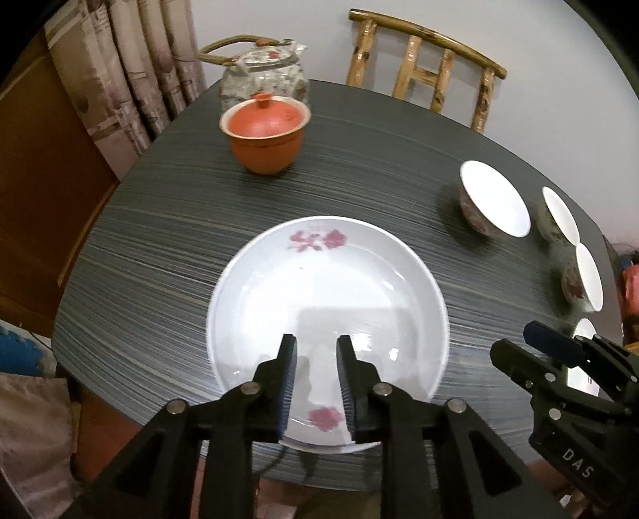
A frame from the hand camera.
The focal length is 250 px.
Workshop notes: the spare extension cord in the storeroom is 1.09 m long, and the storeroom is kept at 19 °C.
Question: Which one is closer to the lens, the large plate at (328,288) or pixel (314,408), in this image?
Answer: Pixel (314,408)

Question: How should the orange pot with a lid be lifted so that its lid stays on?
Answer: Keep it upright and grip the body.

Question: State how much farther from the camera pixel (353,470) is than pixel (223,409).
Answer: About 8.4 centimeters

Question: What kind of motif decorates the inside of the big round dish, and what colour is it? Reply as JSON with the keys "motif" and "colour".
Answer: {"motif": "flowers", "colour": "pink"}

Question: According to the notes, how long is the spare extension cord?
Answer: The spare extension cord is 1.09 m long.

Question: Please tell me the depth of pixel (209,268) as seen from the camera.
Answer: About 20.8 centimeters

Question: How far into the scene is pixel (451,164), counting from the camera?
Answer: About 29.1 centimeters

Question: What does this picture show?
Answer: A black two-fingered gripper is over a large white dish on a dark round table, with a lidded orange pot, a patterned teapot and several small bowls around it.

